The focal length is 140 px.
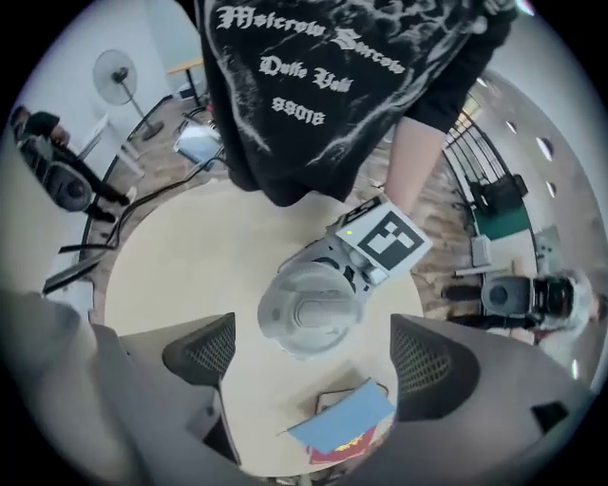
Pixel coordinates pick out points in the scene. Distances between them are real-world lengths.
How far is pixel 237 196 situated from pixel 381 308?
47.0 centimetres

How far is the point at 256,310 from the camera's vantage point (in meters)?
0.294

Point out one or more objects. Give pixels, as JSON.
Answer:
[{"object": "lid", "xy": [309, 308]}]

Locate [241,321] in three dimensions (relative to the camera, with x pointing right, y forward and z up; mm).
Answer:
(-147, 285, -171)

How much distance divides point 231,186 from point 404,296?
1.839 feet

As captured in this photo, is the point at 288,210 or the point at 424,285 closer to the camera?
the point at 288,210

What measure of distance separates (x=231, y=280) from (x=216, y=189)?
0.253m

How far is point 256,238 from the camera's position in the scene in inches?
12.90

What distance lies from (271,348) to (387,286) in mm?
321

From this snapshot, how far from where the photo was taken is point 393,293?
0.335m

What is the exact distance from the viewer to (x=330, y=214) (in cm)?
36.0

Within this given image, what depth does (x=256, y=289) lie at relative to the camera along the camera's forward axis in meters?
0.304

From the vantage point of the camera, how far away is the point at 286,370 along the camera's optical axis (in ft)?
0.885

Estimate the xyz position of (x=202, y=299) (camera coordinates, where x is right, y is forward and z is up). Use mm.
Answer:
(-246, 284, -128)

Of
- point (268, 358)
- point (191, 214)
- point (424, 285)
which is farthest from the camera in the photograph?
point (424, 285)

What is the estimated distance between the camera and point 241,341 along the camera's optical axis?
0.274 meters

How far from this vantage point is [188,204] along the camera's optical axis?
0.329 meters

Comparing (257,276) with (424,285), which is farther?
(424,285)
